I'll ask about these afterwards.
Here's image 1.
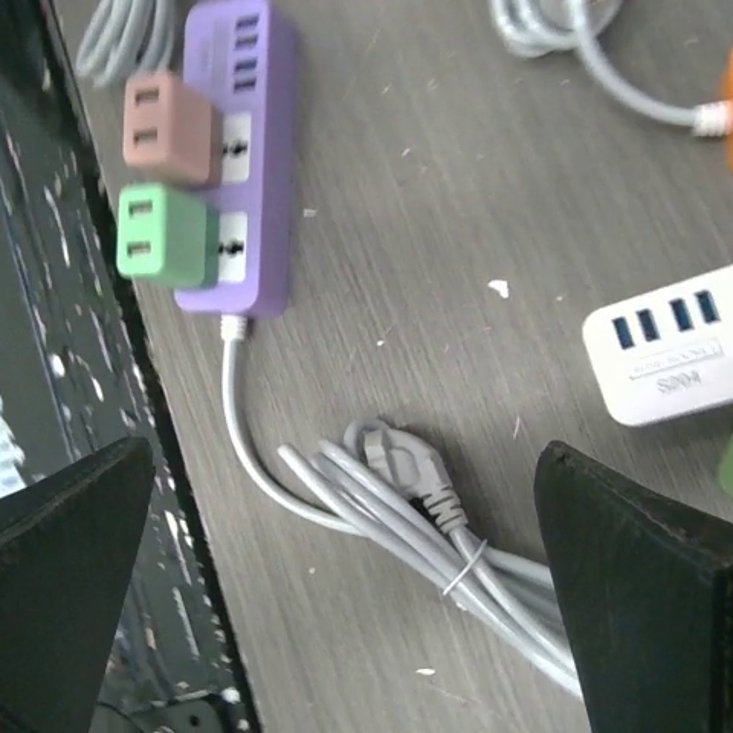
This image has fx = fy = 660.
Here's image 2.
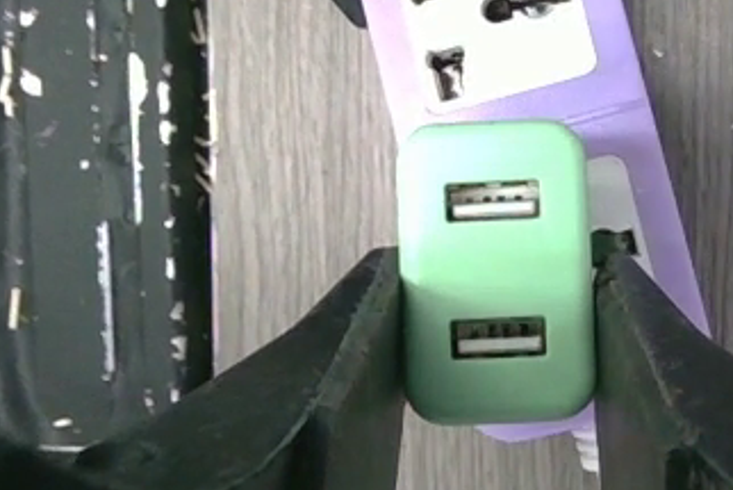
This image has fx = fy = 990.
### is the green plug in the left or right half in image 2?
right

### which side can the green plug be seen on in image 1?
left

